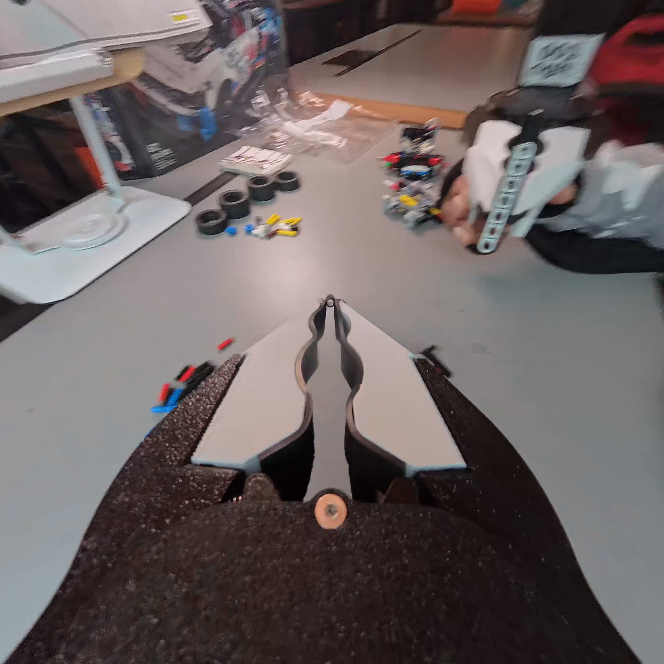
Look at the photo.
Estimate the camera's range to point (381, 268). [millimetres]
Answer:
329 millimeters
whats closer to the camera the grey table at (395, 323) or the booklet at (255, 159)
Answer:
the grey table
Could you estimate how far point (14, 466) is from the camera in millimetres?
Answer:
206 millimeters
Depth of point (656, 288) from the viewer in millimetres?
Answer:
300 millimeters
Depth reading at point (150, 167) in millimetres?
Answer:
467 millimeters
